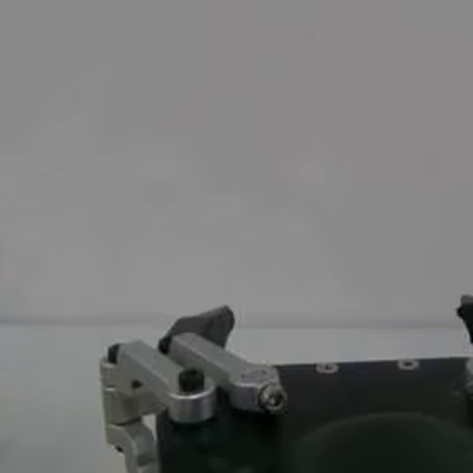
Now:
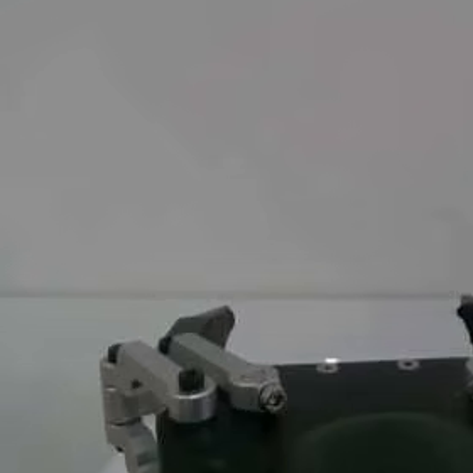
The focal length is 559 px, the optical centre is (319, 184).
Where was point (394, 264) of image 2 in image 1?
[426, 294]
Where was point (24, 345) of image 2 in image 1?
[56, 375]
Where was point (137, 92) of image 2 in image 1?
[170, 121]
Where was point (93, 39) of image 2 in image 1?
[128, 70]
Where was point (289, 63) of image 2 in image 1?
[321, 93]
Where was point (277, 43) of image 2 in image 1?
[309, 73]
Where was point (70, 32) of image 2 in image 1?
[105, 63]
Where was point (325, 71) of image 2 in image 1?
[357, 101]
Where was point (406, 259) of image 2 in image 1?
[438, 289]
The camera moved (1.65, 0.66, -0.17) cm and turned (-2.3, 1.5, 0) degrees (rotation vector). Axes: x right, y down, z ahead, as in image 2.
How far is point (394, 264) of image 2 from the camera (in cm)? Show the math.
Match in image 1: (426, 294)
Lens distortion: small
Without the rotation = (426, 294) rotated by (2.3, -1.5, 0) degrees = (410, 270)
Shift in x = 410 − 394 = 16 px
Pixels from centre = 410 − 319 = 91 px
Depth = (focal length × move right − pixels from centre × move ahead) / shift = (559 × 1.65 − 91 × (-0.17)) / 16 = (922.35 − (-15.47)) / 16 = 937.82 / 16 = 58.6 cm
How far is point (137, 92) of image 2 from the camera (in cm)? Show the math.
Match in image 1: (170, 121)
Lens distortion: small
Without the rotation = (170, 121) rotated by (2.3, -1.5, 0) degrees = (153, 98)
Shift in x = 153 − 137 = 16 px
Pixels from centre = 153 − 319 = -166 px
Depth = (focal length × move right − pixels from centre × move ahead) / shift = (559 × 1.65 − (-166) × (-0.17)) / 16 = (922.35 − 28.22) / 16 = 894.13 / 16 = 55.9 cm
